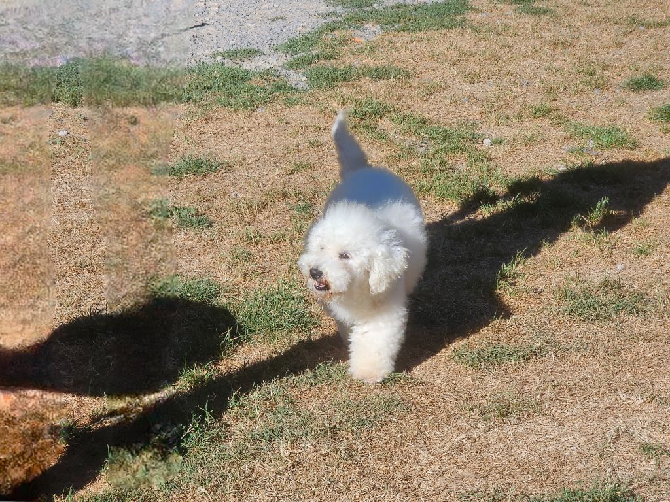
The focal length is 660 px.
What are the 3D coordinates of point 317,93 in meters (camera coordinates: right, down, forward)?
(-0.21, -1.91, 7.97)

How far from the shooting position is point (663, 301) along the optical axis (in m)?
4.25

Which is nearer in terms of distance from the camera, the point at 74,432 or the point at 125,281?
the point at 74,432

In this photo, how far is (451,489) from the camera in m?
2.88

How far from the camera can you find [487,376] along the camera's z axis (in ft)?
12.0

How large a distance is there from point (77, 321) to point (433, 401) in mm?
2121

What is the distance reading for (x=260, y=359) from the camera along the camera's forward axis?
371 centimetres

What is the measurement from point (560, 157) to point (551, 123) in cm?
87

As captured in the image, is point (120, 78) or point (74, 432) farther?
point (120, 78)

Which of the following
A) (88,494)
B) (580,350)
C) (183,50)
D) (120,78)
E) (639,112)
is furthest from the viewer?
(183,50)

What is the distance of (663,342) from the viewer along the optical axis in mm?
3883

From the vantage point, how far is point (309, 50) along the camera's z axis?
948 centimetres

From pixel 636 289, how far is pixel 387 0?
9564 millimetres

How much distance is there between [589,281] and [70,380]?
10.9 ft

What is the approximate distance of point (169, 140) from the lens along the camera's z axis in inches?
261

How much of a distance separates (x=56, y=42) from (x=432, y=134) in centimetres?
381

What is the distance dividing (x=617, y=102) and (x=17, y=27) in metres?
6.27

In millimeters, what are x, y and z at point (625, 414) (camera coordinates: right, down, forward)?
(1469, 824, 3330)

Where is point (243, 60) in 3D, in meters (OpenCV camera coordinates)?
(-1.27, -2.66, 9.18)

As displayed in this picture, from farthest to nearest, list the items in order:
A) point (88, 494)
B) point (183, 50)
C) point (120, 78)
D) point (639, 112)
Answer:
point (183, 50)
point (639, 112)
point (120, 78)
point (88, 494)

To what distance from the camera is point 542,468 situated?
2984 mm

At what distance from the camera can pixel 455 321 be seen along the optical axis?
419 centimetres
